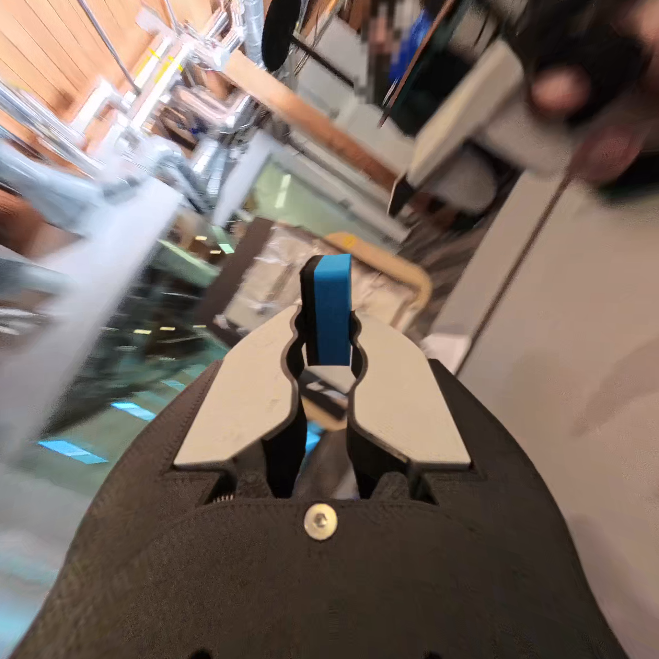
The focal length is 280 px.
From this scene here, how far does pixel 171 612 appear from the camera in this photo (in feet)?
0.130

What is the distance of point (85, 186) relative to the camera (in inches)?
83.18

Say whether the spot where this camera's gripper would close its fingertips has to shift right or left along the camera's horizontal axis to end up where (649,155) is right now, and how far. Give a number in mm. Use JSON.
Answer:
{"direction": "right", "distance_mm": 388}

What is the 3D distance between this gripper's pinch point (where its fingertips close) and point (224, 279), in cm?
52.2

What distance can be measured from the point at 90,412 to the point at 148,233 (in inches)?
132.61

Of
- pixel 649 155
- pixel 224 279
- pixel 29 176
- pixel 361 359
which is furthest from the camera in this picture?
pixel 29 176

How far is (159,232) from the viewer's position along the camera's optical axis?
2.534m

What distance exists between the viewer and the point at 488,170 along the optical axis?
18.6 cm

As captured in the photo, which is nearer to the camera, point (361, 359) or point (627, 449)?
point (361, 359)

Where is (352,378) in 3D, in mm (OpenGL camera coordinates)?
(41, -87, -497)

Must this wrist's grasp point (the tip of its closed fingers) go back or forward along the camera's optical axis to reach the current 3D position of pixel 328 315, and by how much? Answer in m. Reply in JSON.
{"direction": "back", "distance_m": 0.019}

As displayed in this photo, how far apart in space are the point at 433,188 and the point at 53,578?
3729mm

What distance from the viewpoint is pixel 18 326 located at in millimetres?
2353

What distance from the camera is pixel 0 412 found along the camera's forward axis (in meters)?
2.410

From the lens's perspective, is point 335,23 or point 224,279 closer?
point 224,279

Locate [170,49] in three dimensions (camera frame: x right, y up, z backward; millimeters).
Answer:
(-1372, 2406, -2380)

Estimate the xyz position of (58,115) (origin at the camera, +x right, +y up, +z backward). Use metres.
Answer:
(-2.237, 1.767, -2.279)

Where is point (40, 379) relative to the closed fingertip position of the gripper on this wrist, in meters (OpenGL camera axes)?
(-2.551, -0.452, -2.296)

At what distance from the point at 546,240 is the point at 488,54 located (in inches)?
19.73

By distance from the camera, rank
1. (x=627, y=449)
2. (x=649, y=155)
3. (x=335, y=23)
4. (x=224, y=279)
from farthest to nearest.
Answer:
(x=335, y=23) → (x=224, y=279) → (x=649, y=155) → (x=627, y=449)

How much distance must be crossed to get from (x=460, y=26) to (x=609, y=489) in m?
3.970

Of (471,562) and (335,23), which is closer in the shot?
(471,562)

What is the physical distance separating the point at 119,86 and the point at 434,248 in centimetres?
337.0

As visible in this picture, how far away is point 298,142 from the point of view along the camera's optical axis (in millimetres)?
4423

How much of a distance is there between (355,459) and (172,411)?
0.051m

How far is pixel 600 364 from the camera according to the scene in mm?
307

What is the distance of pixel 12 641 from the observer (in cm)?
186.8
